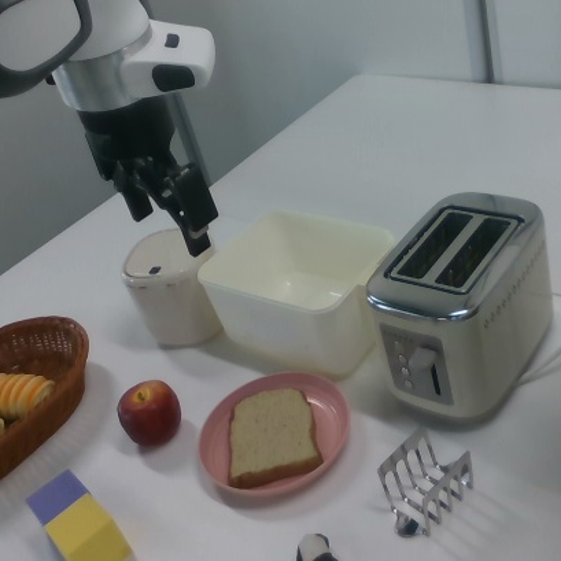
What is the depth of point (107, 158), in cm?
71.5
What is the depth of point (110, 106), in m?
0.67
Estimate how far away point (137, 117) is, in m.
0.69
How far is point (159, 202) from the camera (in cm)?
74.2
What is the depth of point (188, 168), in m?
0.71
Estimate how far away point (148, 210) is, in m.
0.84
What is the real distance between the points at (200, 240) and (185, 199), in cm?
6.4
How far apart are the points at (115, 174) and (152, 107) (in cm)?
11.0
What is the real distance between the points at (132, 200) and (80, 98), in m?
0.17
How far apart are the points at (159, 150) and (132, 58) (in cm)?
9.3
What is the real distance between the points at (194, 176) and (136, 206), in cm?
13.7
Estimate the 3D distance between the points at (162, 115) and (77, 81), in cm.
8.1
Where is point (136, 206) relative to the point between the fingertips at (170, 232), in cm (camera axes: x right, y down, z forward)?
-3.7, -2.6, 1.3
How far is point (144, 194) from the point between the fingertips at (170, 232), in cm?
5.0
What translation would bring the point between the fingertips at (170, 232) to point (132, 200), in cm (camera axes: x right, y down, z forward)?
-3.9, -3.1, 0.6
